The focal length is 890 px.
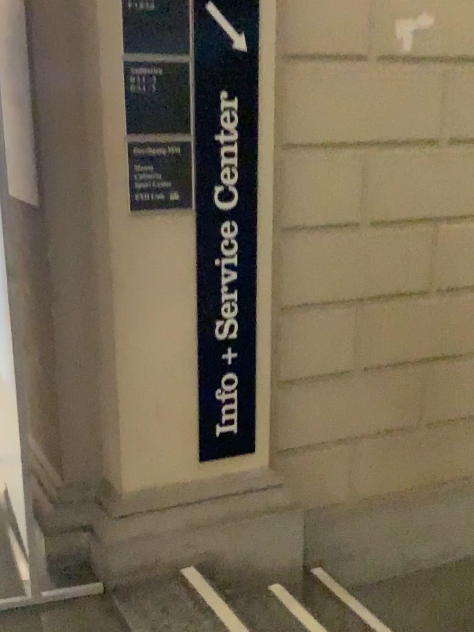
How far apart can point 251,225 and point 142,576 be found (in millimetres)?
1186

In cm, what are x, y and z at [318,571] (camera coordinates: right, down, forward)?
(31, 99, 338)

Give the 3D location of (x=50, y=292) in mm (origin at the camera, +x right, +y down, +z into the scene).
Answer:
(-590, -75, 2842)

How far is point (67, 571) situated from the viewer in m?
2.87

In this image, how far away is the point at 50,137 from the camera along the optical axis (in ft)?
8.96

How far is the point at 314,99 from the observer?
302 cm

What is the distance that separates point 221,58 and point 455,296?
1.37 metres

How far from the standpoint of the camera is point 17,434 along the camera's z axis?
273 centimetres

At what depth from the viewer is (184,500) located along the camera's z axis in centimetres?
293

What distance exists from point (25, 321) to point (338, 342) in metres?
1.22

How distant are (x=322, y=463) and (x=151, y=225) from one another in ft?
3.99

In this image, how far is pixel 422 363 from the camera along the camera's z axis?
3.49 meters

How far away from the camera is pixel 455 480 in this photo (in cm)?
371

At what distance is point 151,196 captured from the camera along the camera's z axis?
269 centimetres

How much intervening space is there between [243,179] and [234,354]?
0.57m

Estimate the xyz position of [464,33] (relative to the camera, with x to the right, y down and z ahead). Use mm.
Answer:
(809, -1003, 3231)

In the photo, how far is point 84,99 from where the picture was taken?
8.82 feet
